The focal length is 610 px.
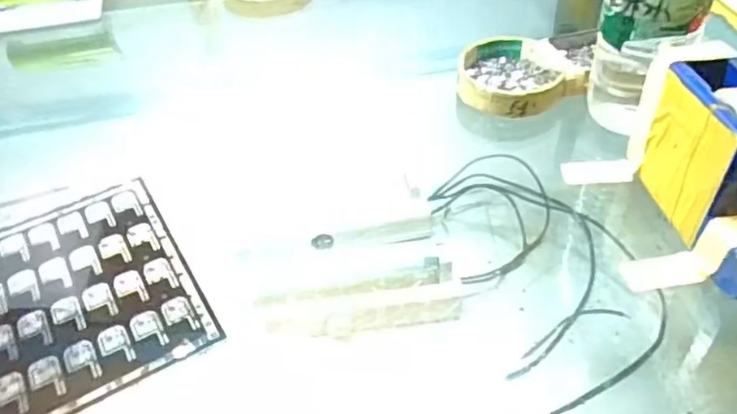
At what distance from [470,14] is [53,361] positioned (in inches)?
24.62

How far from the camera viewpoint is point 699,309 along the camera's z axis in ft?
1.682

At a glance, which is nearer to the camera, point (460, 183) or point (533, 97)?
point (533, 97)

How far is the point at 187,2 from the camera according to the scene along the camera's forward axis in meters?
0.728

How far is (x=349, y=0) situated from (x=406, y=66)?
110 mm

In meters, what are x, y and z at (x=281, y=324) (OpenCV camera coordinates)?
(-0.069, 0.094, 0.494)

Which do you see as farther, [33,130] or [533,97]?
[33,130]

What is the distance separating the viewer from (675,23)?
0.365 m

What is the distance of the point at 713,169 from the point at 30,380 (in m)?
0.361

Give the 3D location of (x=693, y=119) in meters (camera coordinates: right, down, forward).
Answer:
(0.178, -0.048, 0.327)

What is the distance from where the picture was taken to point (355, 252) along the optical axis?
0.586m

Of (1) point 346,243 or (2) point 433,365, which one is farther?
(1) point 346,243

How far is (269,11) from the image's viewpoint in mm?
690

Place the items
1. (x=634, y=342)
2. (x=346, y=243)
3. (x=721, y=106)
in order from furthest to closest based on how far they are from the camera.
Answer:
(x=346, y=243) > (x=634, y=342) > (x=721, y=106)

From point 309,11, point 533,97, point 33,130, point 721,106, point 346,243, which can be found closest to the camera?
point 721,106

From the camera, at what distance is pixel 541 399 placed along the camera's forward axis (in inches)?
19.46

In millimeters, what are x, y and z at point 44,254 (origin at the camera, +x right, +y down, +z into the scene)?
(-190, 28, 370)

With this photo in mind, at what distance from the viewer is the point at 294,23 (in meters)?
0.765

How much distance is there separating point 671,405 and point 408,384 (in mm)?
204

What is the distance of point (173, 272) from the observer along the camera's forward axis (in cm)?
35.4

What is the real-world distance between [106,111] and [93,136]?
0.061 metres

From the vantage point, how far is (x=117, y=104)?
33.40 inches

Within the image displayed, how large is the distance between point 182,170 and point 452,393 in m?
0.627
